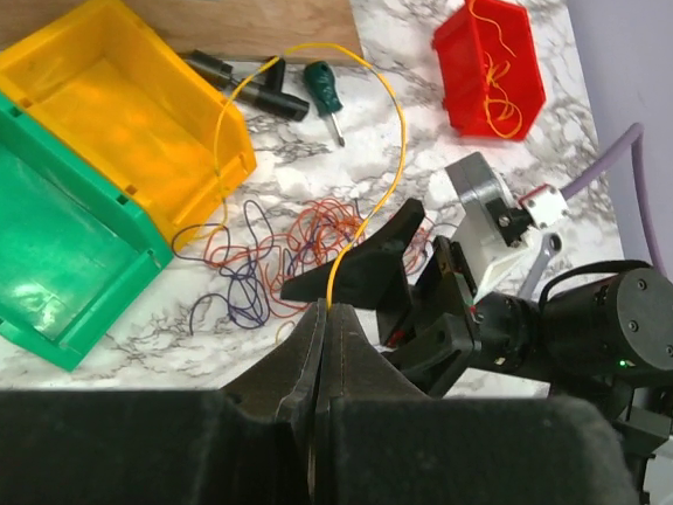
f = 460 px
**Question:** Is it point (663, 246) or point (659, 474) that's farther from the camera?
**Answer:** point (663, 246)

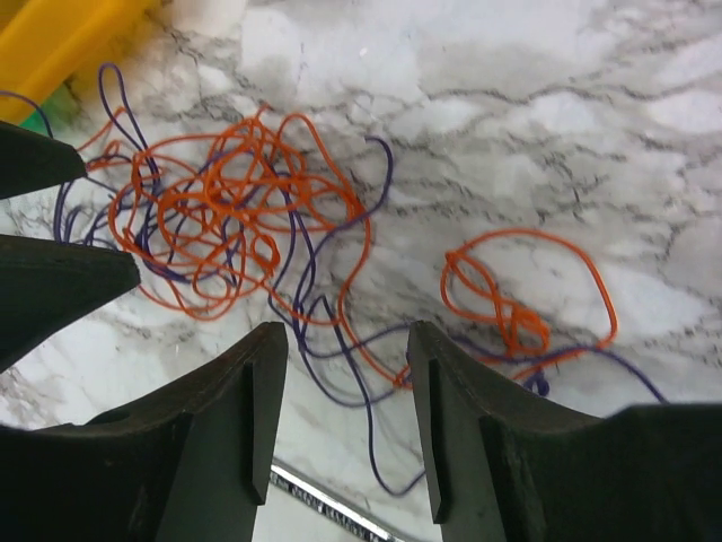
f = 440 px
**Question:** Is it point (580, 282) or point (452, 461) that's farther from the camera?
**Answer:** point (580, 282)

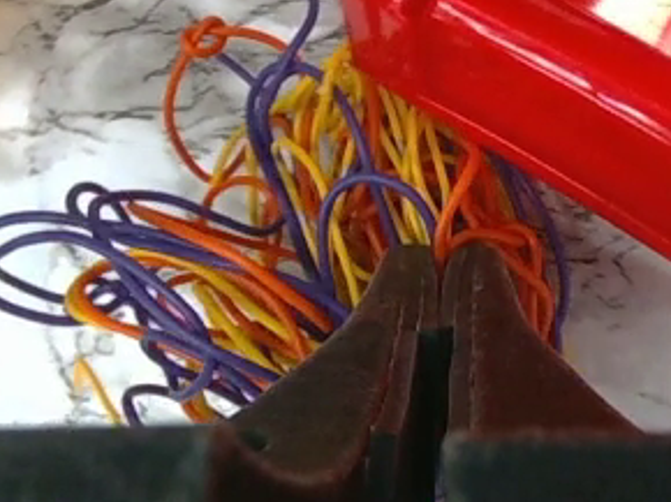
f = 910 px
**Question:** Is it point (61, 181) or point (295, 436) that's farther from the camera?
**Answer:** point (61, 181)

